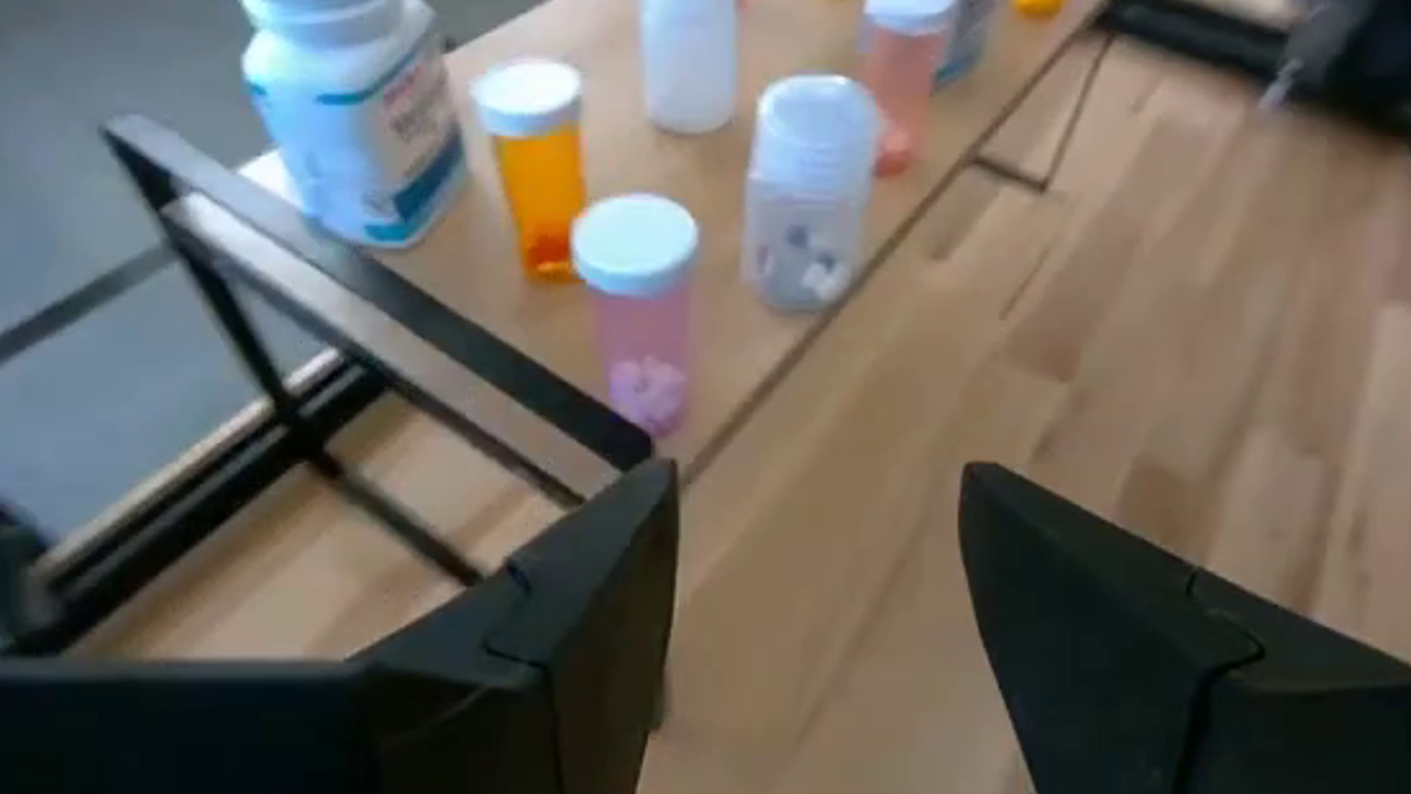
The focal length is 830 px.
The cap at (636, 226), when compared with the large white labelled bottle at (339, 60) in the photo, sits on the right.
Along the image's vertical axis, the large white labelled bottle is displaced from the cap at (636, 226) in this direction: up.
The cap at (636, 226) is the target; the vertical direction the orange vial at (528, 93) needs to travel in the image is down.
